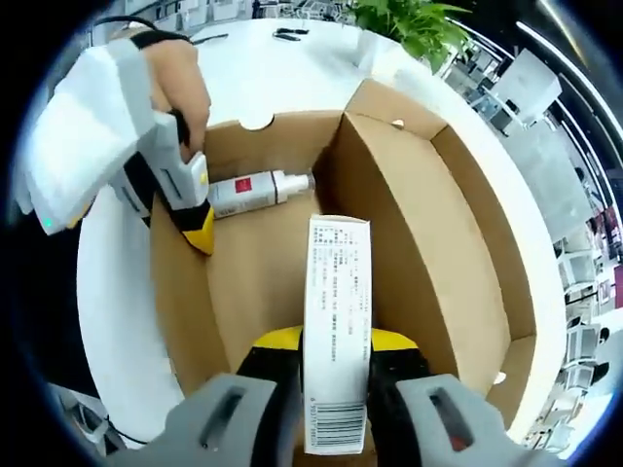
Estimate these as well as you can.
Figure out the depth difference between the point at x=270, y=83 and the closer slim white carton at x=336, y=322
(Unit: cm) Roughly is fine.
22 cm
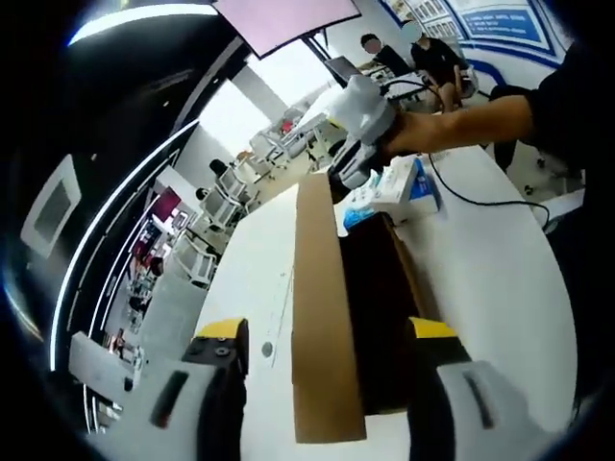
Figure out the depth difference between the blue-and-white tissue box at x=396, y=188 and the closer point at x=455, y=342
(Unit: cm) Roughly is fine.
27 cm
